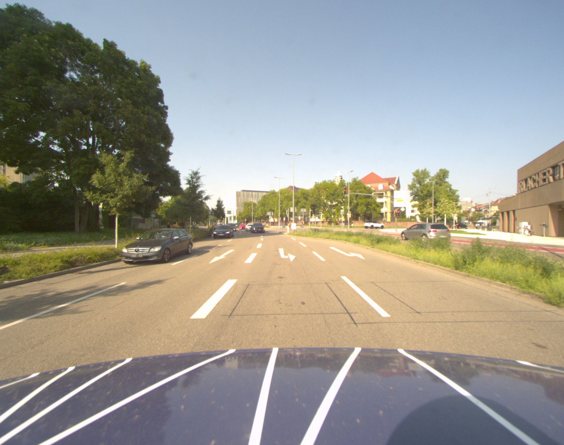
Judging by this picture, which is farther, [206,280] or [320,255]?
[320,255]

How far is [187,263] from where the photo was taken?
10809mm

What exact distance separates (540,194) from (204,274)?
30.8 metres

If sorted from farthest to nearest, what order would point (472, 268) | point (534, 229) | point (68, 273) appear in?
point (534, 229) > point (68, 273) > point (472, 268)

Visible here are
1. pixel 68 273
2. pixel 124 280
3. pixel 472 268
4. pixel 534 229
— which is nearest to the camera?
pixel 472 268

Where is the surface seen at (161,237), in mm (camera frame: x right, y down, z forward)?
(-6454, 782, 12829)

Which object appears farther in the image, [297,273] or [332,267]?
[332,267]

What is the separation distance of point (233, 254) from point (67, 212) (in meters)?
27.4

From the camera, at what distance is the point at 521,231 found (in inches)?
1030

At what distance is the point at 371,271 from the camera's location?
8115mm

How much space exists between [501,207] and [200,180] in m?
42.1

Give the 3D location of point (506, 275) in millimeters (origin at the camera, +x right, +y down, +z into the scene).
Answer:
(4950, 1177, 5520)

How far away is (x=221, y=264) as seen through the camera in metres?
10.2

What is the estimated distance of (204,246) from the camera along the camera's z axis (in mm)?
18196

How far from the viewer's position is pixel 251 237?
2666 cm

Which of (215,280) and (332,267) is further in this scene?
(332,267)

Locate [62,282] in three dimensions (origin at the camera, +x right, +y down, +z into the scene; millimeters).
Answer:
(-6947, 1898, 7468)

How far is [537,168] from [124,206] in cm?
3474

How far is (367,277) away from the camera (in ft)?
24.1

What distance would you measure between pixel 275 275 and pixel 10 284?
7.59 meters

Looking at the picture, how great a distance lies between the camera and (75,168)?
56.3 feet

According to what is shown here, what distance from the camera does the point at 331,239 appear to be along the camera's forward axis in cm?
1995

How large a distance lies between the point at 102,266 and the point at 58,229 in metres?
26.8
